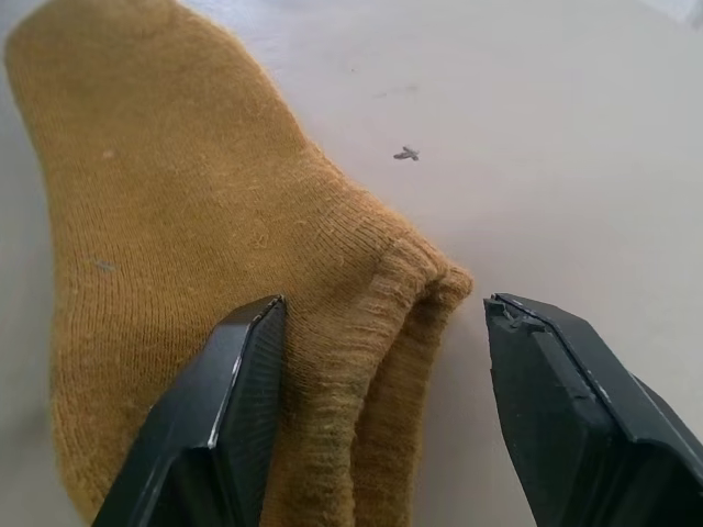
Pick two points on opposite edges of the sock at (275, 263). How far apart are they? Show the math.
True span ≈ 9.6 cm
Opposite edges: (54, 263), (449, 263)
Span in pixels = 449 − 54 = 395 px
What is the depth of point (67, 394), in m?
0.09
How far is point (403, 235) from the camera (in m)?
0.10
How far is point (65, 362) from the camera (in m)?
0.09
